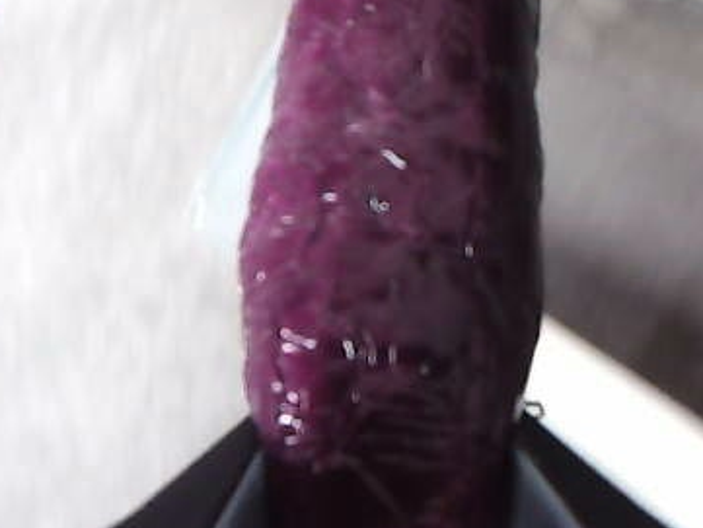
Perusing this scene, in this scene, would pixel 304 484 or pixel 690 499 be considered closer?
pixel 304 484

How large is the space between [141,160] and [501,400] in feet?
1.14

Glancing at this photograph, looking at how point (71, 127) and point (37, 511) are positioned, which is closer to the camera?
point (37, 511)

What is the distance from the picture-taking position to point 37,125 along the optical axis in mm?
504

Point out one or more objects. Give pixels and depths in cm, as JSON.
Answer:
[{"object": "eggplant", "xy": [398, 186], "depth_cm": 10.7}]

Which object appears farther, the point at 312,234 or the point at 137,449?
the point at 137,449

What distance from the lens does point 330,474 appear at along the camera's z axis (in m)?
0.10

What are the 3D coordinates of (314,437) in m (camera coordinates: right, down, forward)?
(-0.004, 0.021, 0.105)

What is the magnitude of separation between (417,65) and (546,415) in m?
0.17

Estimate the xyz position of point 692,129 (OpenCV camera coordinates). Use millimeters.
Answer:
(95, -38, 242)

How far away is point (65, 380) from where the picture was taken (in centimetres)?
42.9

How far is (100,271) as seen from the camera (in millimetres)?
429

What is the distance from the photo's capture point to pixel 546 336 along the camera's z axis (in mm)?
259

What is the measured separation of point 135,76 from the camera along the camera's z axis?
0.45 meters

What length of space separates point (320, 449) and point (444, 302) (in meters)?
0.02

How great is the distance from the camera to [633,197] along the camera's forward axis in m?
0.25

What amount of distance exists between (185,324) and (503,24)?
11.14 inches

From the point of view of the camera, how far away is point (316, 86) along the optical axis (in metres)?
0.11
